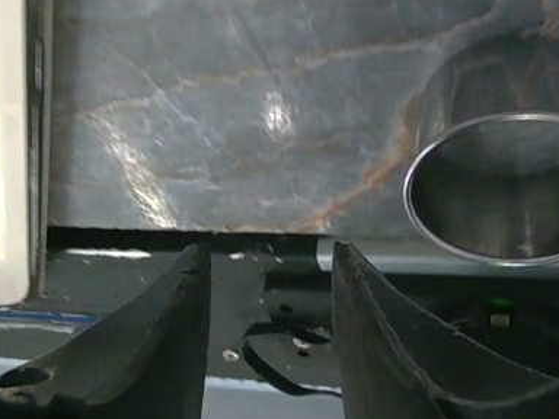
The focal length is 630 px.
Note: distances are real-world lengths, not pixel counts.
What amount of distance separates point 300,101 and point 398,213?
0.201 feet

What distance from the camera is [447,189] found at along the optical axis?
199 mm

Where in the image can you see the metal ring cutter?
(523, 186)

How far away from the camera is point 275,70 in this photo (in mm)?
195

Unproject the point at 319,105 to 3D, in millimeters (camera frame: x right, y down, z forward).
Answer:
(13, -34, 203)

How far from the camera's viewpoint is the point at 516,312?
0.244 metres

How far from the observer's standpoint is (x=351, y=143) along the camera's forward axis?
213 mm

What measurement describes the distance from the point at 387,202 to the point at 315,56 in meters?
0.068

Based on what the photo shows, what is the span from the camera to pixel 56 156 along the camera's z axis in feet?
0.819

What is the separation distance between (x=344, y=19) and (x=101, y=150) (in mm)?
113

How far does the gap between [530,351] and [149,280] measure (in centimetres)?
17.1

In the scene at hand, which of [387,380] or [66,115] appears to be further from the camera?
[66,115]

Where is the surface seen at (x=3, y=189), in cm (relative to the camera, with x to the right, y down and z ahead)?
(-11.8, -0.8, 26.7)

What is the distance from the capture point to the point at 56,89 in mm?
221

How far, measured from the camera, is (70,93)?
0.221 meters

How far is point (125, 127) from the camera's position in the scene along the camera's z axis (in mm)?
229

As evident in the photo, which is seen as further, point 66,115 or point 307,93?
point 66,115

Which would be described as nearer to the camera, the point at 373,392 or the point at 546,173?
the point at 373,392
